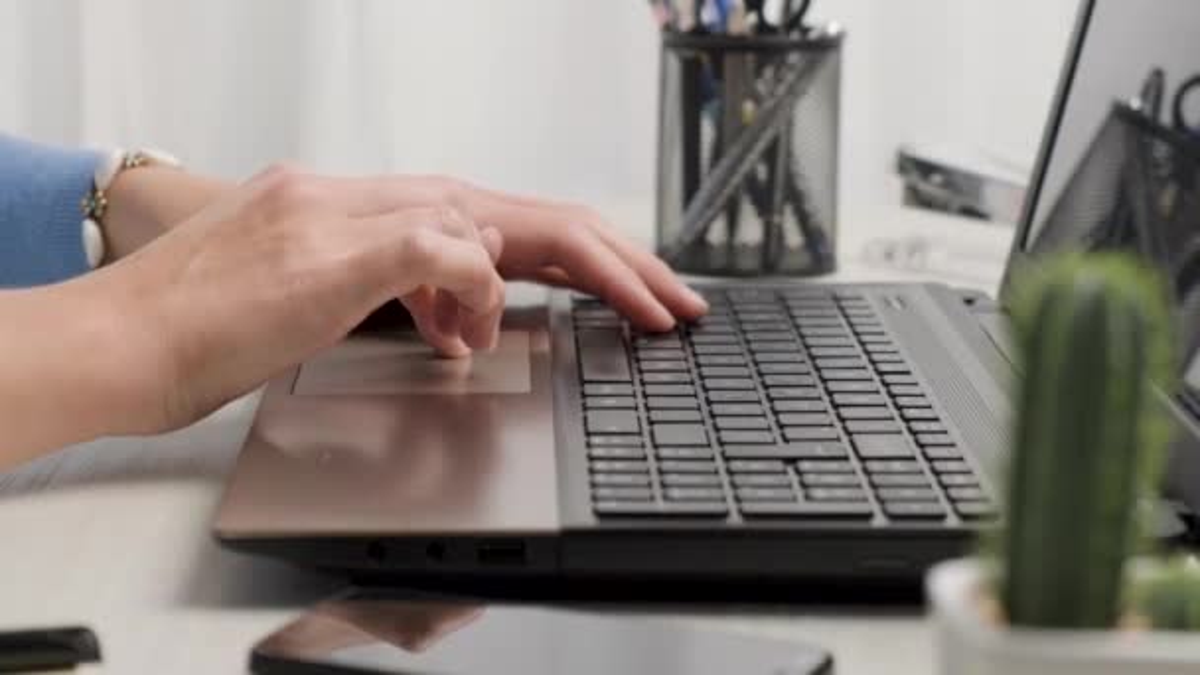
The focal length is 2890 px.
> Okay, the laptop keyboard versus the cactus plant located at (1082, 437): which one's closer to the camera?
The cactus plant
